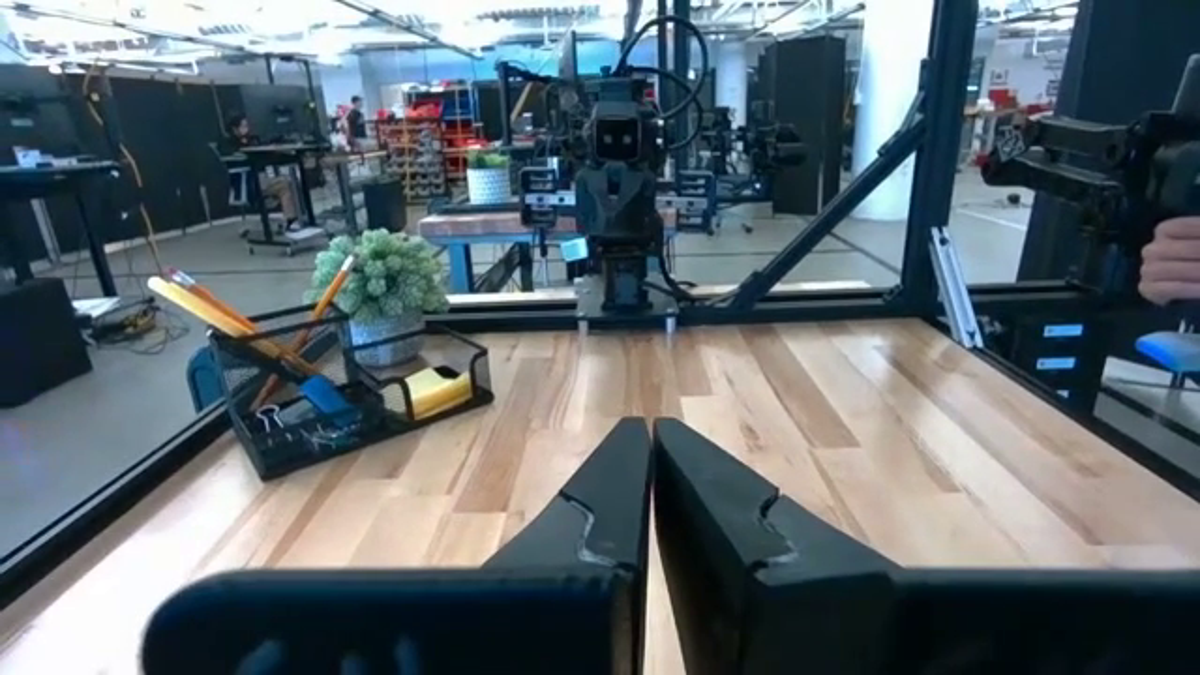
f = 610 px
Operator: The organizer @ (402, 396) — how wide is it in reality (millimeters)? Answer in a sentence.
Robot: The physical width of the organizer @ (402, 396) comes out to 130 mm.
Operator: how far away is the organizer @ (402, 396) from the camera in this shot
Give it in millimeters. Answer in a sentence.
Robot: The organizer @ (402, 396) lies at roughly 538 mm from the camera.
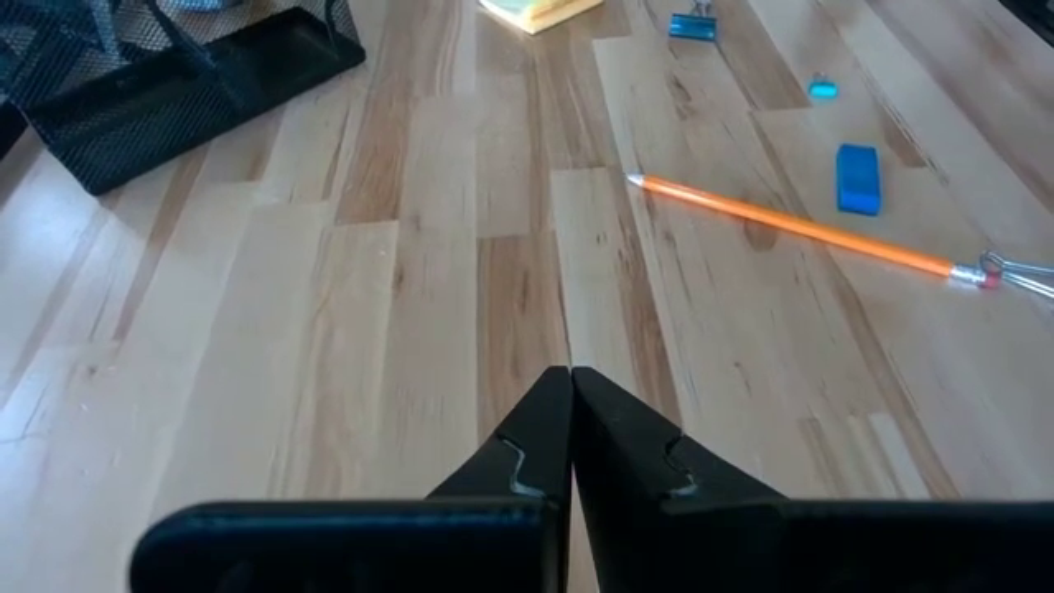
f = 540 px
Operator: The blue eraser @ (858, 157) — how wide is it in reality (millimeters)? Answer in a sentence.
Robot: The physical width of the blue eraser @ (858, 157) comes out to 22 mm.
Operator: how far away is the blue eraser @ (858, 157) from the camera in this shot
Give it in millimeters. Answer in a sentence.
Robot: The blue eraser @ (858, 157) lies at roughly 310 mm from the camera.
